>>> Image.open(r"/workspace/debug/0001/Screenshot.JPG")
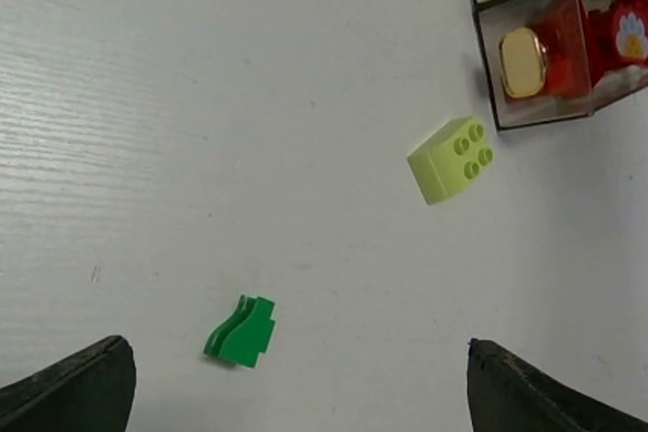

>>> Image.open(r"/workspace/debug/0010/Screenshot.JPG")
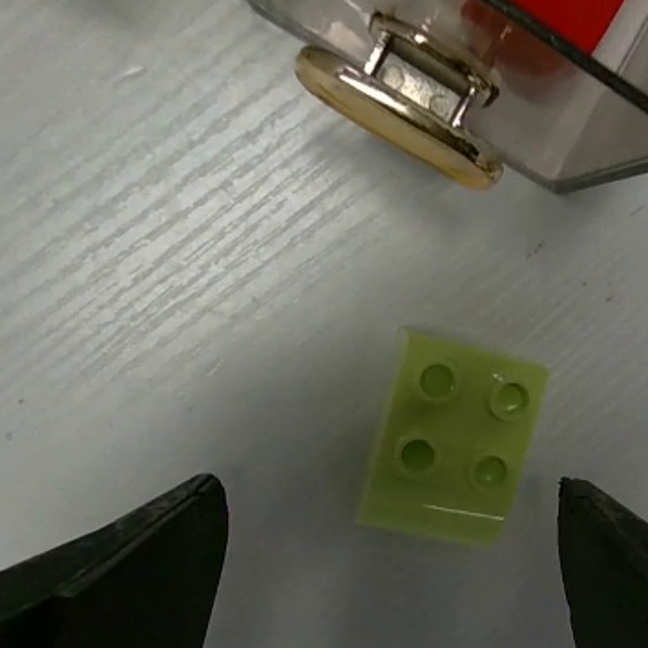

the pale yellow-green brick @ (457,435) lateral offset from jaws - Right by 14 millimetres.
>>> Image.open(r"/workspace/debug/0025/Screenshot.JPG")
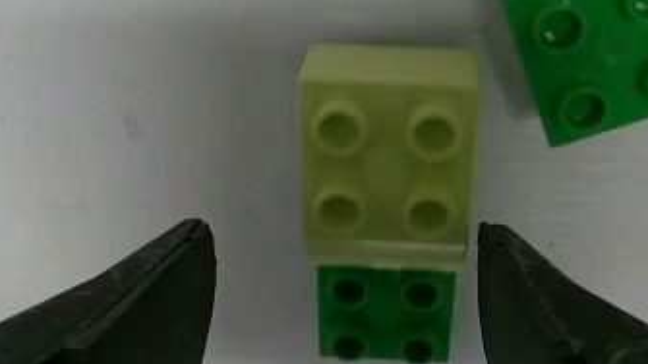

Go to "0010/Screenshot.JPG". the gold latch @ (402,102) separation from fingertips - 75 millimetres.
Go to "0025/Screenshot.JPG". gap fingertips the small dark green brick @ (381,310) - 31 millimetres.
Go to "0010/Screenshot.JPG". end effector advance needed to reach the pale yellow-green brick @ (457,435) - 11 millimetres.
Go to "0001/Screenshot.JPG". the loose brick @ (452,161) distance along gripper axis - 192 millimetres.
